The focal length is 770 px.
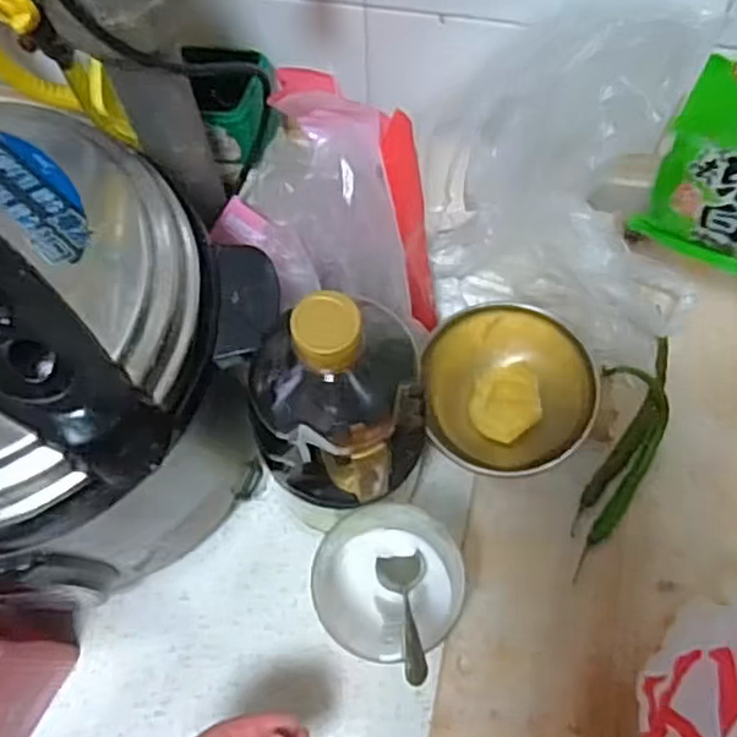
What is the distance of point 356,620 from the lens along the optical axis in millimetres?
563

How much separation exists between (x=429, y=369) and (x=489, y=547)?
0.144 meters

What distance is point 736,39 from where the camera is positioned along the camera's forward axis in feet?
1.739

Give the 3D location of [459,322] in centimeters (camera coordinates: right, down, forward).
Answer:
(7.0, -3.5, 58.9)

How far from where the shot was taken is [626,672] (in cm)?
55.0

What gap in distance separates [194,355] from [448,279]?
0.959ft

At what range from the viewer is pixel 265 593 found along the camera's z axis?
60.3 cm

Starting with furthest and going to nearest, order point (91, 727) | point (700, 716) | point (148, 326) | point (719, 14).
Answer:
point (91, 727)
point (719, 14)
point (700, 716)
point (148, 326)

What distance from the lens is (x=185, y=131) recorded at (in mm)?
553

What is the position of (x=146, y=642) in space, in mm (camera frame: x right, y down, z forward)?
(-170, 210, 594)

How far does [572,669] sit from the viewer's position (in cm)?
55.4

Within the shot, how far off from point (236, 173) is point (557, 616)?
1.425 ft

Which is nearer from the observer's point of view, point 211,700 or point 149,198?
point 149,198

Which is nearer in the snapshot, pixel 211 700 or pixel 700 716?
pixel 700 716

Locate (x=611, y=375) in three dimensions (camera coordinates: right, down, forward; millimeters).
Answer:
(195, 5, 613)

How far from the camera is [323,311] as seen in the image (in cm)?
36.1

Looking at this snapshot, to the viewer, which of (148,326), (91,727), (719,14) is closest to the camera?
(148,326)

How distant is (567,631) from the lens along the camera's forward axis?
0.563 m

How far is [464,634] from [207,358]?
291 millimetres

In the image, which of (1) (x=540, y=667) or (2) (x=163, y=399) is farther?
(1) (x=540, y=667)

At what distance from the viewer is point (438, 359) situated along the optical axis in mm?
589

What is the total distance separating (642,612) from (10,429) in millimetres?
447

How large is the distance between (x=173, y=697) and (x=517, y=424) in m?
0.330
